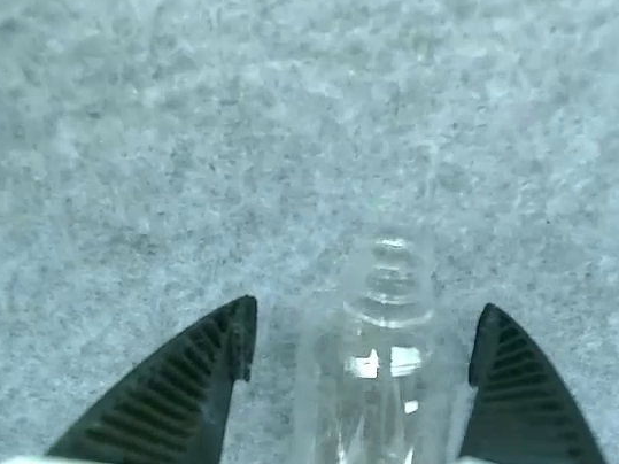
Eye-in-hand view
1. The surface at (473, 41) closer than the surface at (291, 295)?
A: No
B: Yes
B: Yes
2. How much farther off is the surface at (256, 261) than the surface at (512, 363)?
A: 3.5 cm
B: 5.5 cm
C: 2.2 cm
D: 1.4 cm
A: 3.5 cm
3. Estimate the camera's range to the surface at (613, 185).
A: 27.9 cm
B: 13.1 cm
B: 13.1 cm
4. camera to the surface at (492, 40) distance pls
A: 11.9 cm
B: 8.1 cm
A: 11.9 cm
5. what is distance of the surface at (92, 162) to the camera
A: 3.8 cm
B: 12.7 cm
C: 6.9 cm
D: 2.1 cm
B: 12.7 cm
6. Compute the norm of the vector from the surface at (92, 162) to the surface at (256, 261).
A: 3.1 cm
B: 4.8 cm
B: 4.8 cm
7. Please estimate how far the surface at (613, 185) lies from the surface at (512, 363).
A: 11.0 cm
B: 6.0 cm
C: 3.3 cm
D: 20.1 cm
B: 6.0 cm
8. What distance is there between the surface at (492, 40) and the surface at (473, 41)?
0.4 cm
